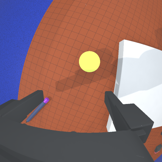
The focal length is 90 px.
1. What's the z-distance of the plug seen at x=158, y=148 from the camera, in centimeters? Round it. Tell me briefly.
From where the picture was taken, the plug seen at x=158, y=148 is about 20 centimeters away.
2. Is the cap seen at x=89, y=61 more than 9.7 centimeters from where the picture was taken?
yes
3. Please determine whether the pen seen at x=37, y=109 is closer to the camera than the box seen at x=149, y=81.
no
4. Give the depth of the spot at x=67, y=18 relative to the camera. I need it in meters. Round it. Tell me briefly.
From the viewpoint of this photo, the spot at x=67, y=18 is 0.15 meters away.
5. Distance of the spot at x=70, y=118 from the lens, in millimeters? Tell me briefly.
The range from the camera to the spot at x=70, y=118 is 193 millimeters.
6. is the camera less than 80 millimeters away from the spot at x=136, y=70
no
